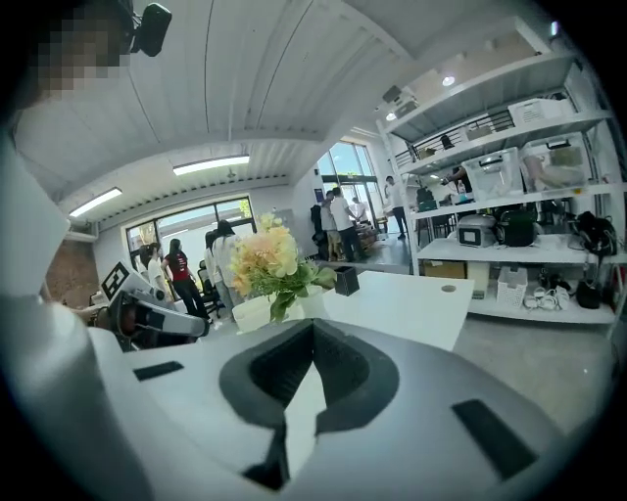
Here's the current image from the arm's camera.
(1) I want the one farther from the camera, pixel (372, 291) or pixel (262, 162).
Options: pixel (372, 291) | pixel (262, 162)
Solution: pixel (262, 162)
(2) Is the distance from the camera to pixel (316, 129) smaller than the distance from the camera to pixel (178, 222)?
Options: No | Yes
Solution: Yes
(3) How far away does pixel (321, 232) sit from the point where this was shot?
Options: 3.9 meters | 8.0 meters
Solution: 3.9 meters
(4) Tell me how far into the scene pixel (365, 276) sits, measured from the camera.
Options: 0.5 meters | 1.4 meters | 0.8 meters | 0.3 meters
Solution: 0.8 meters
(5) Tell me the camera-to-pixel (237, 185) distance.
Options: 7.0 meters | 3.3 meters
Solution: 3.3 meters
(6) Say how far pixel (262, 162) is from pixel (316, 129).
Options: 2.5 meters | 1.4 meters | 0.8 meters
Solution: 1.4 meters
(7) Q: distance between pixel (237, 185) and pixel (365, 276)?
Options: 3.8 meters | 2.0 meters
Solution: 3.8 meters
